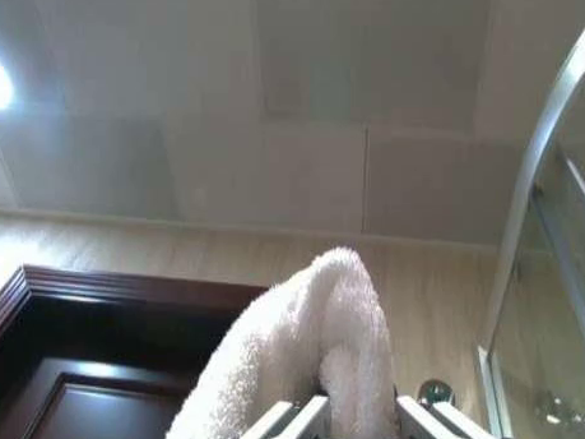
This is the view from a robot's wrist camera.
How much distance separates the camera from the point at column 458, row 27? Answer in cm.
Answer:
97.3 centimetres
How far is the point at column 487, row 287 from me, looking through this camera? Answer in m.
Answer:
1.149 metres
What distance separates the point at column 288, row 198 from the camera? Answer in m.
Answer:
1.288 metres
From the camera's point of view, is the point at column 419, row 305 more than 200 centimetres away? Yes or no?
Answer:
no
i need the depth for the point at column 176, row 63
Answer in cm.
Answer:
115.5 centimetres
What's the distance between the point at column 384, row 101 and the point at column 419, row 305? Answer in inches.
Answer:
16.9 inches
